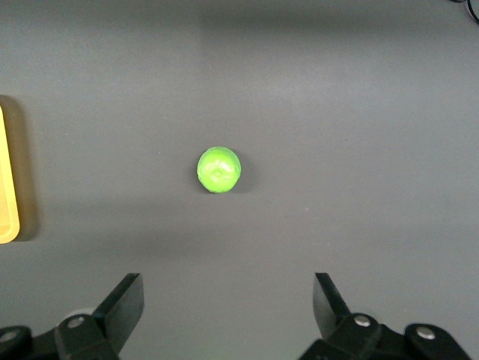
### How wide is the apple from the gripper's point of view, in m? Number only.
0.071

